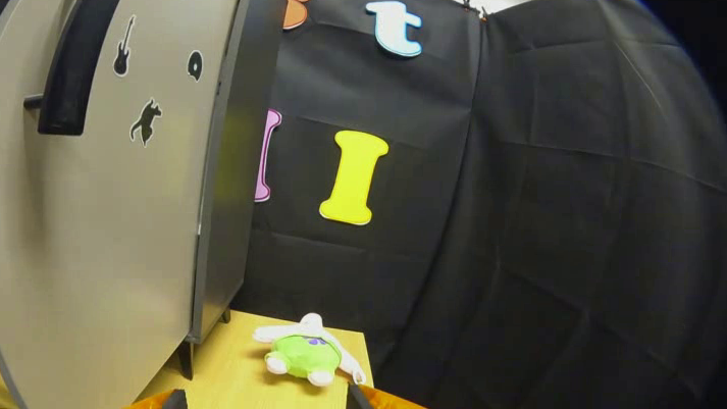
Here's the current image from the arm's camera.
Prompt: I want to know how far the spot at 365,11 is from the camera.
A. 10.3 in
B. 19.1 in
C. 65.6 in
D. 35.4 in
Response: D

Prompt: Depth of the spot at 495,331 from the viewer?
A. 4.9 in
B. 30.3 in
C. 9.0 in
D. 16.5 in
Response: B

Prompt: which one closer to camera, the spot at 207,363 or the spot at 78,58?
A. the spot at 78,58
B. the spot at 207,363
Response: A

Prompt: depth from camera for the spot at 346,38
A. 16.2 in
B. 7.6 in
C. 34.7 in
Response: C

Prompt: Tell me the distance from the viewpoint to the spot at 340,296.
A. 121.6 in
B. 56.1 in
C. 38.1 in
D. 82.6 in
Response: C

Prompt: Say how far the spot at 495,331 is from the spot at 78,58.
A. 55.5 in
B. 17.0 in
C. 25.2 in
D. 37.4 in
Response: D

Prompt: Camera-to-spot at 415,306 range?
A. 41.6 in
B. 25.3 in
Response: A

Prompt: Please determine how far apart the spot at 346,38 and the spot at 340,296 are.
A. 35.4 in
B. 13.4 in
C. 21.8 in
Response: A

